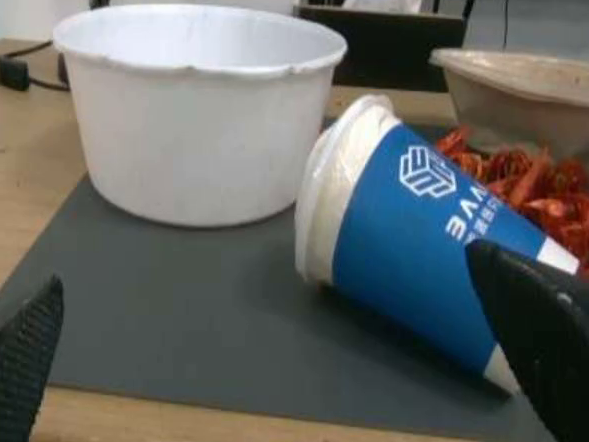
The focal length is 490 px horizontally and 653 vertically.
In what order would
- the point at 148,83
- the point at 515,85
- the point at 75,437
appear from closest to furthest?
1. the point at 75,437
2. the point at 148,83
3. the point at 515,85

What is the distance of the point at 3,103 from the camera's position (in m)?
0.522

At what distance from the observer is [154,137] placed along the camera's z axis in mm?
307

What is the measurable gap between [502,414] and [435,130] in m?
0.374

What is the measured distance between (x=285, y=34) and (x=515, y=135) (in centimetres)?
22.2

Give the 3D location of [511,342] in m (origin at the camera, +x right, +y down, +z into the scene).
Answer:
(0.045, 0.019, 0.110)

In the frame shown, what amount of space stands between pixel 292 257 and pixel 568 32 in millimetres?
2896

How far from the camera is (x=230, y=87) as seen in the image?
296 millimetres

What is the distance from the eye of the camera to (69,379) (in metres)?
0.221

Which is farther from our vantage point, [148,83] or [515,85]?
[515,85]

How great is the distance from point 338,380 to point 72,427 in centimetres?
12.6

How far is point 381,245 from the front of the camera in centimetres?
24.6

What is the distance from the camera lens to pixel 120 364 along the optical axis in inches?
9.18

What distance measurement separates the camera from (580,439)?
0.092 meters

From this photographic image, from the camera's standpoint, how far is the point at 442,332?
24.3cm

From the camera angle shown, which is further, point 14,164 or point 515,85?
point 515,85

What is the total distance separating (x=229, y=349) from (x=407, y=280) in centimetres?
9.1

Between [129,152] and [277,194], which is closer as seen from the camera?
[129,152]

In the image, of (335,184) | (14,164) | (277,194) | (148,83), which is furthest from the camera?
(14,164)

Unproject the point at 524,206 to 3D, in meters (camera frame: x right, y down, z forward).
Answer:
(0.157, -0.007, 0.367)

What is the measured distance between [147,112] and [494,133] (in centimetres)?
34.7

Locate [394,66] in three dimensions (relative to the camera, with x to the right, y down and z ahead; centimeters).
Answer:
(13.4, -15.9, 70.9)

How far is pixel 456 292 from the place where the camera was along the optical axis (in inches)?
9.21
